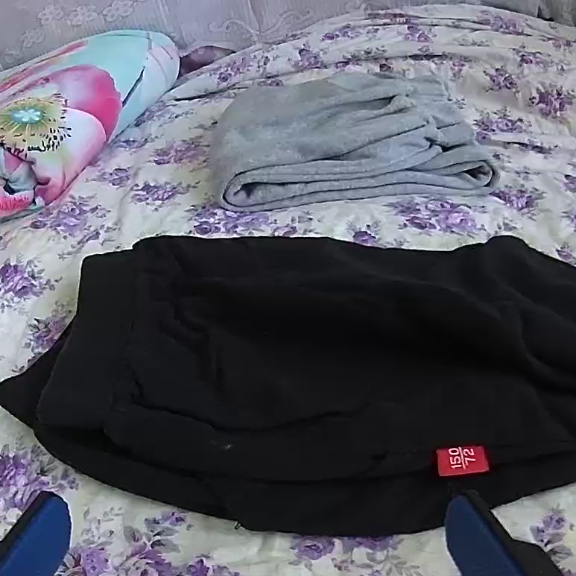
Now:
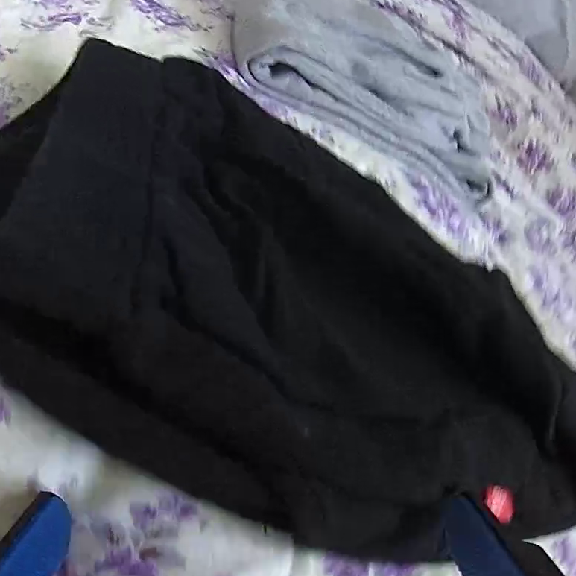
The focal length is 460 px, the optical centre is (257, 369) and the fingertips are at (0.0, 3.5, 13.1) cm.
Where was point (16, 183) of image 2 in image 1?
[59, 364]
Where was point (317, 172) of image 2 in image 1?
[263, 264]
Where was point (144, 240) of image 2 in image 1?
[117, 370]
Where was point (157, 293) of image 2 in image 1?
[128, 396]
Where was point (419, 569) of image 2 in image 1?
[397, 539]
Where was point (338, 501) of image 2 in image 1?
[260, 490]
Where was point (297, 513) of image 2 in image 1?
[228, 505]
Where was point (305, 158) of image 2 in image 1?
[251, 259]
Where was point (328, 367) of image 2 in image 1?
[262, 400]
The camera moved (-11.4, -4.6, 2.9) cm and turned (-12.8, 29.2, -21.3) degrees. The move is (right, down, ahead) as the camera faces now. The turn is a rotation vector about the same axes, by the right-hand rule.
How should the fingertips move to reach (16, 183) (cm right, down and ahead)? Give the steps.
Same point in image 1: (59, 364)
Lens distortion: large, but it mostly cancels out here
With the camera's turn undone = (59, 364) rotated by (12.8, -29.2, 21.3) degrees = (-310, 52)
Shift in x = -310 - 16 = -326 px
Pixels from centre = -310 - 257 = -567 px
Depth = (focal length × move right - pixels from centre × move ahead) / shift = (460 × (-11.4) - (-567) × 2.9) / (-326) = (-5244 - (-1644.3)) / (-326) = -3599.7 / (-326) = 11.0 cm
Right of the camera ≈ -6.9 cm
Down from the camera ≈ -5.3 cm
Offset = (right, down, depth) - fingertips = (-6.9, -5.3, 11.0) - (0.0, 3.5, 13.1) = (-6.9, -8.8, -2.1) cm
If I closed now, would that point be between the fingertips? no
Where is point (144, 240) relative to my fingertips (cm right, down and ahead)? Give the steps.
Same point in image 1: (117, 370)
Lens distortion: small
With the camera's turn undone = (117, 370) rotated by (12.8, -29.2, 21.3) degrees = (-193, 115)
Shift in x = -193 - 144 = -337 px
Pixels from centre = -193 - 257 = -450 px
Depth = (focal length × move right - pixels from centre × move ahead) / shift = (460 × (-11.4) - (-450) × 2.9) / (-337) = (-5244 - (-1305)) / (-337) = -3939 / (-337) = 11.7 cm
Right of the camera ≈ -3.0 cm
Down from the camera ≈ -3.4 cm
Offset = (right, down, depth) - fingertips = (-3.0, -3.4, 11.7) - (0.0, 3.5, 13.1) = (-3.0, -6.9, -1.4) cm
If I closed now, would that point be between the fingertips? no
